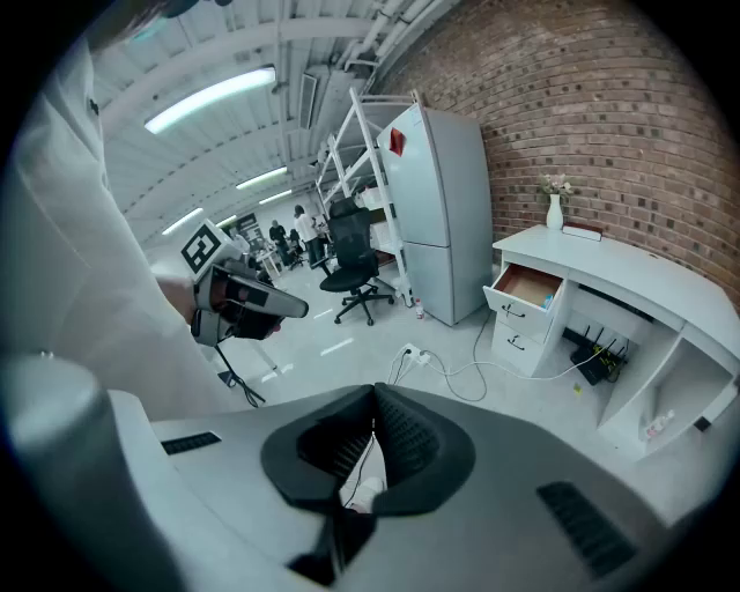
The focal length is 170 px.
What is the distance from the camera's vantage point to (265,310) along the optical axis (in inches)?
8.94

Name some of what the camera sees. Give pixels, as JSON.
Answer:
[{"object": "small vase", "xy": [555, 212]}]

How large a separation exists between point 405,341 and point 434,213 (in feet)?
3.348

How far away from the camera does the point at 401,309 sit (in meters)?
1.863

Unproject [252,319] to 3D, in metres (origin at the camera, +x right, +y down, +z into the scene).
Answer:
(-0.189, 0.035, 0.242)

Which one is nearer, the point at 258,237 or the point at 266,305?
the point at 266,305

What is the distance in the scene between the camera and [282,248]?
463.8cm

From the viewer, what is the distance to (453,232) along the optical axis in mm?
1060

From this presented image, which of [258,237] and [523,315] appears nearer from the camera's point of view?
[523,315]

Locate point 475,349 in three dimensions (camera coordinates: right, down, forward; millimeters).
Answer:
(761, 390, 1170)

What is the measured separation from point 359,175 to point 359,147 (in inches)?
22.27

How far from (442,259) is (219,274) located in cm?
120.9

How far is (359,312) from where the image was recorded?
6.631ft

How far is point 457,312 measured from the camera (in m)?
1.371

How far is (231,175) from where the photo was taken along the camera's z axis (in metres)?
2.945

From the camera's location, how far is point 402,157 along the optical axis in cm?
100.3

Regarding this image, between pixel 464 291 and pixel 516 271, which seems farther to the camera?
pixel 464 291

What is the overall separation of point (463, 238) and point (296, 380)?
174.5cm
